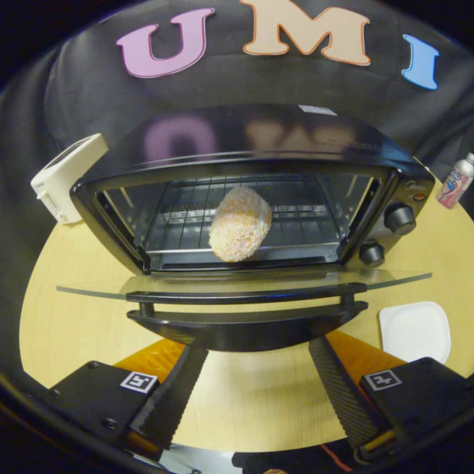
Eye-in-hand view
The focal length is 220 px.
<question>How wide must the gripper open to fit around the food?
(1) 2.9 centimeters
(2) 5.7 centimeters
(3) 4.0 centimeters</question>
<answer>(2)</answer>
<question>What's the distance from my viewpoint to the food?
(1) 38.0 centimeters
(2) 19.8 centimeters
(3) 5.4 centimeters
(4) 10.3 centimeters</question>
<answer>(2)</answer>
